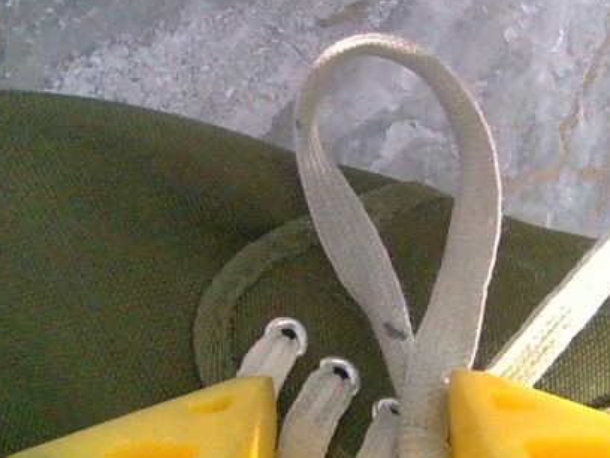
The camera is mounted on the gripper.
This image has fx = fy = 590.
Input: State the lateral offset of the knot at 422,448 with respect to the gripper tips.
Output: 0.9 cm to the right, roughly.
Input: Give the depth of the knot at 422,448 relative to the camera.
Output: Close to 8.5 cm.
